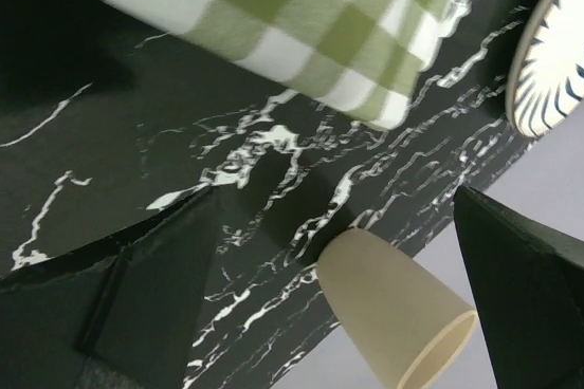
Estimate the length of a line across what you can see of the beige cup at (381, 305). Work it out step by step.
Physical size ~ 12.1 cm
Endpoints: (323, 252), (448, 365)
Size in pixels = sqrt((448 - 323)**2 + (365 - 252)**2) = 169 px
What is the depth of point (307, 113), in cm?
23.4
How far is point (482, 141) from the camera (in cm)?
40.4
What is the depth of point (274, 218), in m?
0.263
